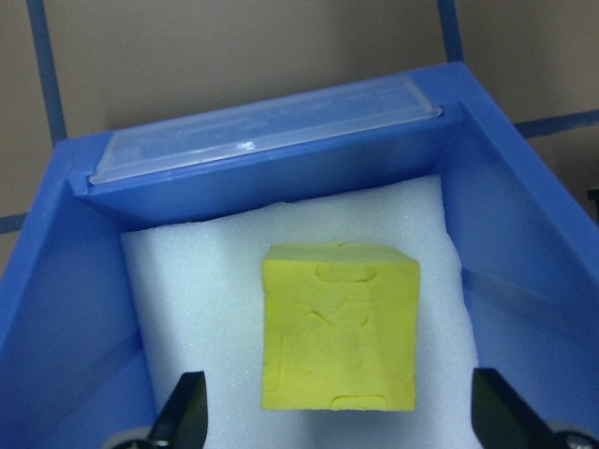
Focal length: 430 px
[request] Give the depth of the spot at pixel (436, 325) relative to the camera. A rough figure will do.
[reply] 9 inches.
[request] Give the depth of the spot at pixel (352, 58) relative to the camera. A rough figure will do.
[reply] 9 inches.
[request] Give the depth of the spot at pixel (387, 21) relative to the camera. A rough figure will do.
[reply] 9 inches.
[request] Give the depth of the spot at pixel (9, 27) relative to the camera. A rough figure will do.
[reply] 9 inches.
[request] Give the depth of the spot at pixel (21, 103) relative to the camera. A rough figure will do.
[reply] 10 inches.
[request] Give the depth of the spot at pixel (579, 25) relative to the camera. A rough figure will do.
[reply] 9 inches.
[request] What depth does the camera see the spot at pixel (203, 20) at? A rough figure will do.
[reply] Looks like 9 inches.
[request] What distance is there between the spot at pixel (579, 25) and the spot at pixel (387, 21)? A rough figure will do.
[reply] It's about 4 inches.
